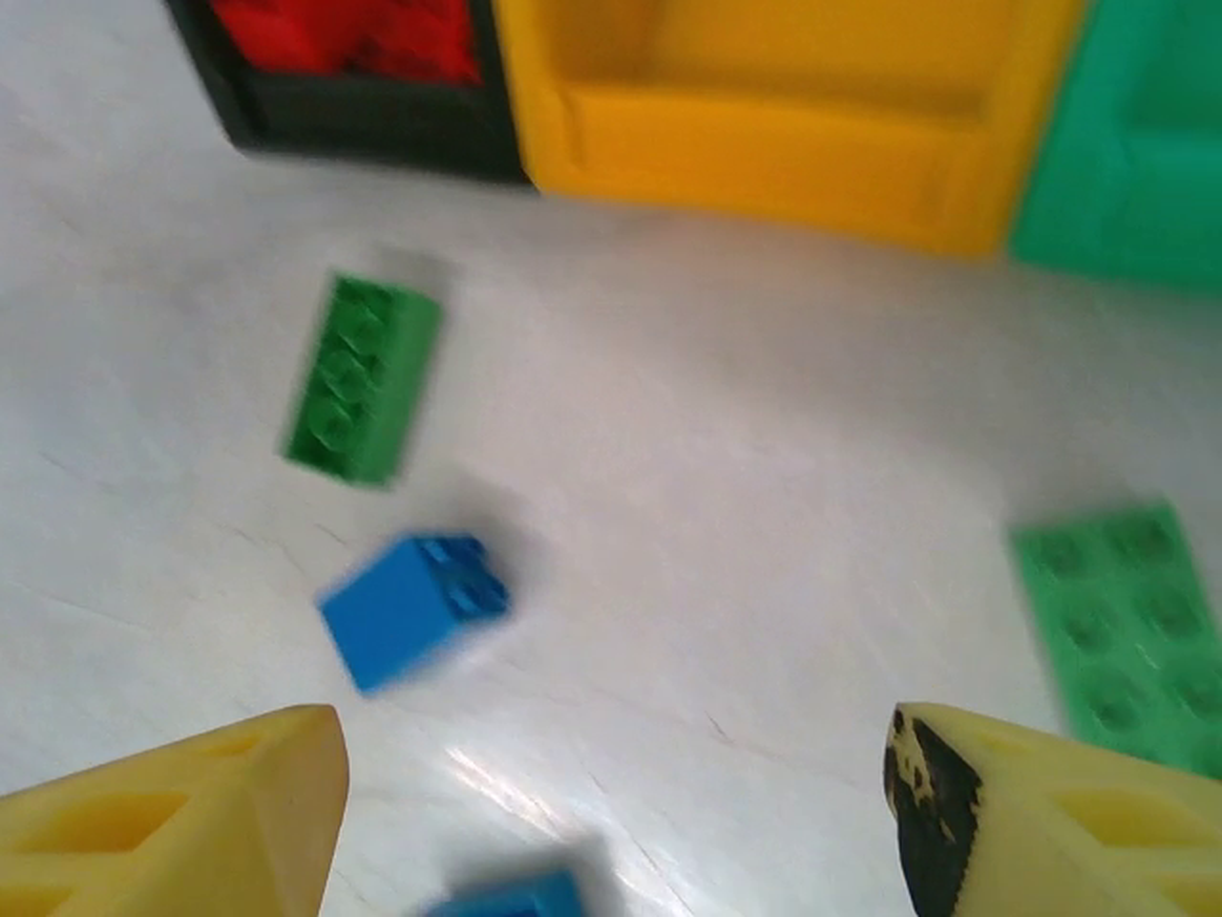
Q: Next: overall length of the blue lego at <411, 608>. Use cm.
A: 4.9
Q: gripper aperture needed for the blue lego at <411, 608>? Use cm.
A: 3.2
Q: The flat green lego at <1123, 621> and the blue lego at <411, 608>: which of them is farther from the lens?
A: blue lego
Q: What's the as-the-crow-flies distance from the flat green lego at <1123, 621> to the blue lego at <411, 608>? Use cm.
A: 17.2
